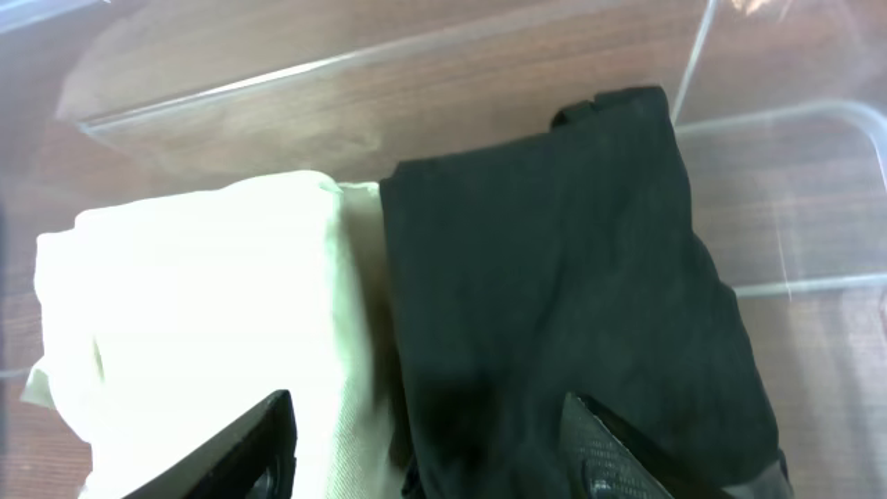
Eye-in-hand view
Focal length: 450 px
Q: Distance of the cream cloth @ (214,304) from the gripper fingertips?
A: 91 millimetres
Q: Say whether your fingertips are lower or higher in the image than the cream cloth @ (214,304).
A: lower
